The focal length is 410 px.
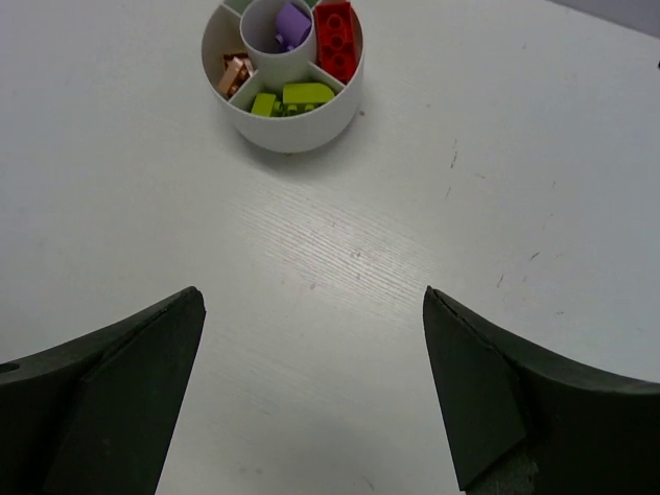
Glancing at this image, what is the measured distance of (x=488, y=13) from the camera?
47.0cm

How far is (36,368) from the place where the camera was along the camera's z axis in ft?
0.249

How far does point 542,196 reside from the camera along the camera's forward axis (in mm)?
422

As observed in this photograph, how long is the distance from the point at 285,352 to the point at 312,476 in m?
0.117

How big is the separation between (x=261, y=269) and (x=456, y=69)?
1.015ft

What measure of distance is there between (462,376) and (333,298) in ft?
0.997

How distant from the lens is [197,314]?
146 millimetres

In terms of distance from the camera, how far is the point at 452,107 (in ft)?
1.469

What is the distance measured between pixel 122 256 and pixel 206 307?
0.108 m

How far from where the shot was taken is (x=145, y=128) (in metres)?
0.461

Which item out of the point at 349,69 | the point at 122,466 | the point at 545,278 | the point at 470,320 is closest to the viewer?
the point at 122,466

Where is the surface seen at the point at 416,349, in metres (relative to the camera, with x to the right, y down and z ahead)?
(0.084, 0.099, 0.395)

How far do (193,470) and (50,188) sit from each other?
1.110 ft

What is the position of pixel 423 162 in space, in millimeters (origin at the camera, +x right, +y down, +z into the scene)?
(99, -90, 435)

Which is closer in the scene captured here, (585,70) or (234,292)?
(234,292)

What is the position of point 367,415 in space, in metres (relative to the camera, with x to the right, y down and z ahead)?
(0.035, 0.159, 0.385)

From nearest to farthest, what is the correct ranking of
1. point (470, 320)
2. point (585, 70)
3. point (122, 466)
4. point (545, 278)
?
1. point (122, 466)
2. point (470, 320)
3. point (545, 278)
4. point (585, 70)

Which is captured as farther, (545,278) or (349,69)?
(545,278)

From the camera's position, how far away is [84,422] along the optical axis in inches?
3.06

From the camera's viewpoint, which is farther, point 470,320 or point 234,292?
point 234,292

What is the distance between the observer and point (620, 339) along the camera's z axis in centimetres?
38.8

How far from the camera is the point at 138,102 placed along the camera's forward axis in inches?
18.43

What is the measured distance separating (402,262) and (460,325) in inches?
12.06
